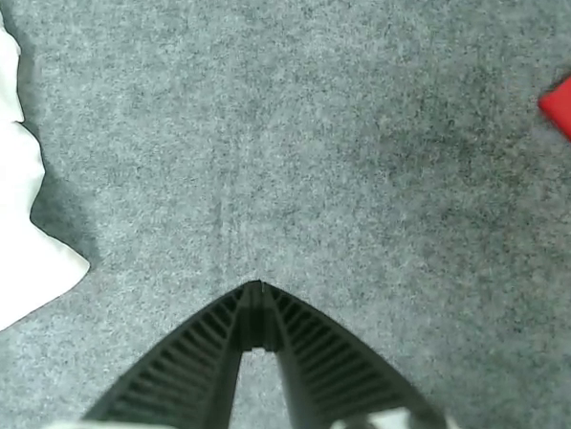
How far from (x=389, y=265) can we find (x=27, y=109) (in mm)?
240

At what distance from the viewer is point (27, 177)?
255 millimetres

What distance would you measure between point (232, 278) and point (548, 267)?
18.4cm

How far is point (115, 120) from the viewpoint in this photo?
0.263m

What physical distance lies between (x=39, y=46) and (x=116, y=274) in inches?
5.77

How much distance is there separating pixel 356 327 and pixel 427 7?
0.622 ft

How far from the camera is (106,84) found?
0.263 meters

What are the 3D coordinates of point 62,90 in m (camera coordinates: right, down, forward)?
(-0.136, -0.075, 0.265)

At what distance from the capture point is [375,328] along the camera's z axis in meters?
0.256

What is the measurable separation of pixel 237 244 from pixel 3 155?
148mm

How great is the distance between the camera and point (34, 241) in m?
0.242

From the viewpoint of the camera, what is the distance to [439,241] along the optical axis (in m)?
0.252

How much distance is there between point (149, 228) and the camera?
0.264 metres

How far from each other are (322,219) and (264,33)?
0.376 feet

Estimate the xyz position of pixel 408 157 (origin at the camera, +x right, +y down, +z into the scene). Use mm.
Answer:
(72, -33, 251)

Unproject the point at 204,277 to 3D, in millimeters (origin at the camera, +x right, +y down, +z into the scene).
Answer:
(-50, 38, 263)

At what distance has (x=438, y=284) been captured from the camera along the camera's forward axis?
253 millimetres

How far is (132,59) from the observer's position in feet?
0.859
